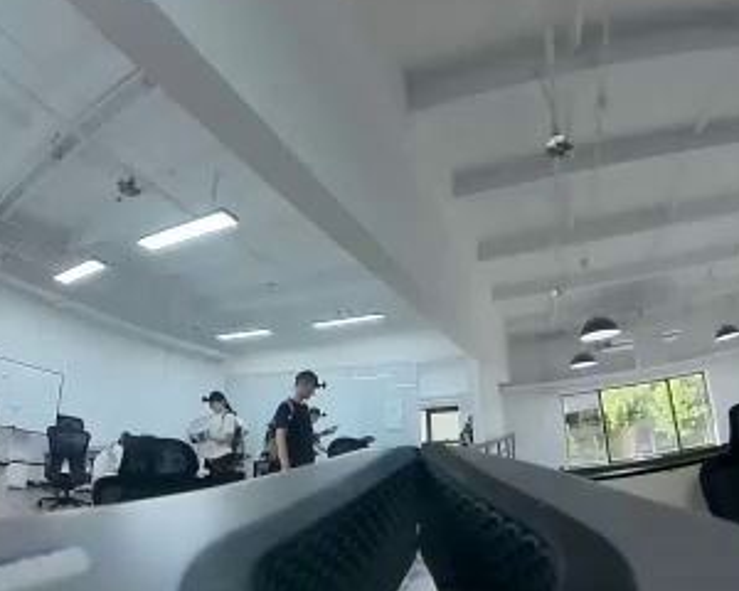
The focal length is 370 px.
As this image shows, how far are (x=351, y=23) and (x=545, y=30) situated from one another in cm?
133.3

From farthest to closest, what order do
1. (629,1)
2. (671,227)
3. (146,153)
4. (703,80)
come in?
(671,227), (146,153), (703,80), (629,1)

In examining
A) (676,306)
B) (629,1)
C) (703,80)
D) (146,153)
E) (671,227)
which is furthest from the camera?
(676,306)

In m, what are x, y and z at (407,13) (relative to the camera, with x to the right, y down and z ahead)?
(0.213, -1.873, 2.085)

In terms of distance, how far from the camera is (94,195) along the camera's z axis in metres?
3.941

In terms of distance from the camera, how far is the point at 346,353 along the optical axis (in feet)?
21.188

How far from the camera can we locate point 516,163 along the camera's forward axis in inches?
143.53

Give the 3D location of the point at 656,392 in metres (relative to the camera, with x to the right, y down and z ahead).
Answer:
(4.655, 1.703, 5.032)

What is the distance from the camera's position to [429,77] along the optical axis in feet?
8.638

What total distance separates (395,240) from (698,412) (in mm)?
6151

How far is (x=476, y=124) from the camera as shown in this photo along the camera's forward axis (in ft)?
10.184

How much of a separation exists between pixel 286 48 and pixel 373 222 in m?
0.956

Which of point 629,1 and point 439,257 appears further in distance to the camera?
point 439,257

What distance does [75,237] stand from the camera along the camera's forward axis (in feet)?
15.720

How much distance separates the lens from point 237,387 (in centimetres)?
667.5

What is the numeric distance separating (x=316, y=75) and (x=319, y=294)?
17.566 feet

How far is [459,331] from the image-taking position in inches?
152.29

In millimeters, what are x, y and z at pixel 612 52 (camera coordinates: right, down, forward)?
(1753, -1783, 2065)

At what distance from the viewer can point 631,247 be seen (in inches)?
183.62

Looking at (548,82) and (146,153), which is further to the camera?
(146,153)

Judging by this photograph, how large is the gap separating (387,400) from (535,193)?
3929 millimetres

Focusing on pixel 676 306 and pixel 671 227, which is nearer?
pixel 671 227

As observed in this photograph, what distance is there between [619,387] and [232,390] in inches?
265.04
